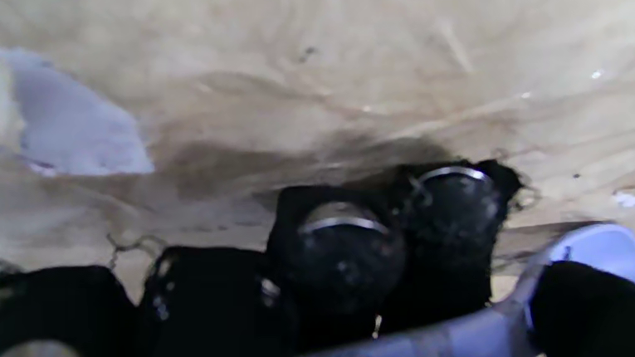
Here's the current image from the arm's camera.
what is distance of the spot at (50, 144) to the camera About 70 millimeters.
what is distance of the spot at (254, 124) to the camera About 77 millimeters.
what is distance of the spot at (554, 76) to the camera About 83 millimeters.
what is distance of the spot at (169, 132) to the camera About 74 millimeters.
